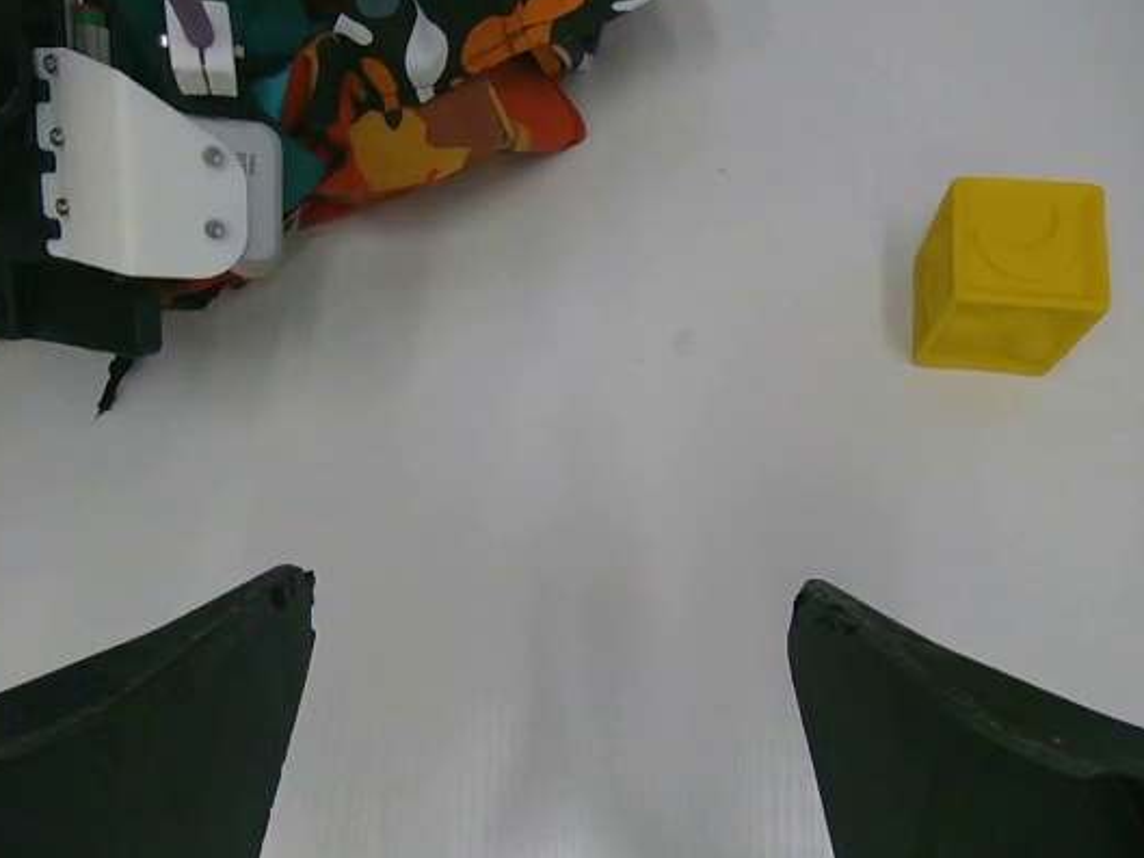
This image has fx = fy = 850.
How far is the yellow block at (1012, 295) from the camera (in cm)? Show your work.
Real size ≈ 7.4 cm
Endpoints: (1012, 178), (1012, 372)
Apparent size = 372 - 178 = 194 px
Distance = focal length × real size / apparent size = 850 × 7.4 / 194 = 32.4 cm
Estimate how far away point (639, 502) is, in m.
0.341
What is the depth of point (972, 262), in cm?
30.7
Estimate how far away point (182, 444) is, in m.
0.371
